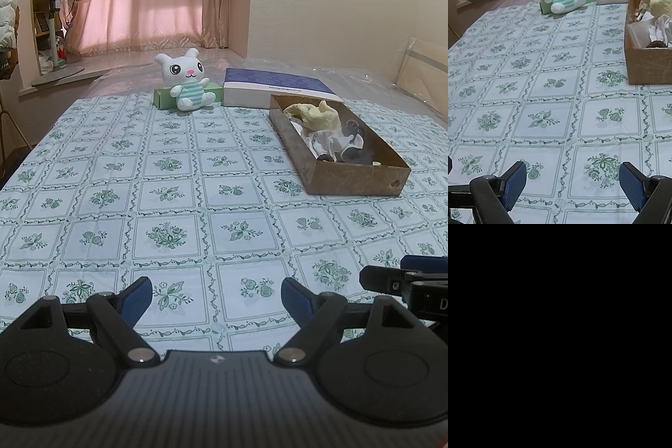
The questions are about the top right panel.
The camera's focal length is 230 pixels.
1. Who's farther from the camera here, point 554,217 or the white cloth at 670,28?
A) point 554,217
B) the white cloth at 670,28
B) the white cloth at 670,28
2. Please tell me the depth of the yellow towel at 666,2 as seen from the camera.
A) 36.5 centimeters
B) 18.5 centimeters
A) 36.5 centimeters
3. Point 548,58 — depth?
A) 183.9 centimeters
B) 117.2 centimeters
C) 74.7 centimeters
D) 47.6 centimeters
D) 47.6 centimeters
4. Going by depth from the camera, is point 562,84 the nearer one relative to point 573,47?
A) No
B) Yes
B) Yes
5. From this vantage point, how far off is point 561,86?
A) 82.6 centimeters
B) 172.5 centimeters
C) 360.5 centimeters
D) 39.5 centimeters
D) 39.5 centimeters
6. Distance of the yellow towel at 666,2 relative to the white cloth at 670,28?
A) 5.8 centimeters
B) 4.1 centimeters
A) 5.8 centimeters
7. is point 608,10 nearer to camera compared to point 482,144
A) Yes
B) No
B) No
